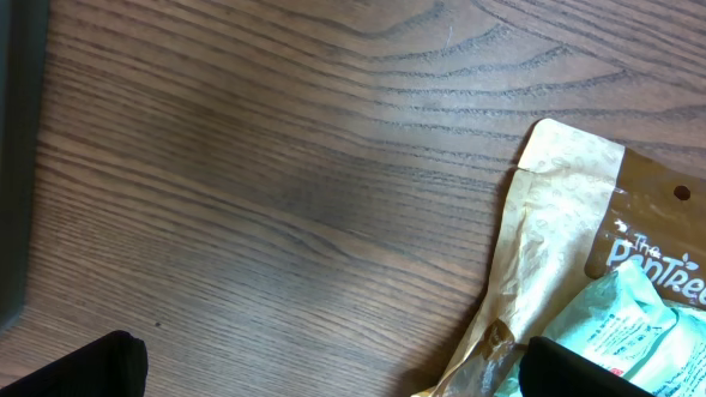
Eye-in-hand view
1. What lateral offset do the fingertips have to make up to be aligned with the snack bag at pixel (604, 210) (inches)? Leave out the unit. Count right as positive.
+5.4
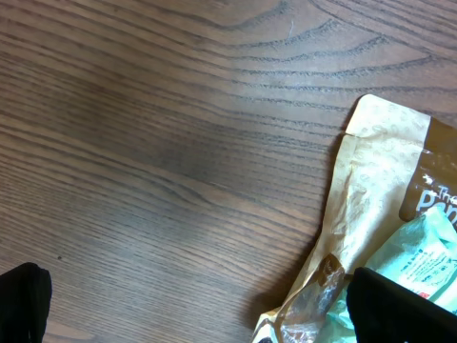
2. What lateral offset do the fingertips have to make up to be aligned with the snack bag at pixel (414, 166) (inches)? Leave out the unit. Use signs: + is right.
+5.4
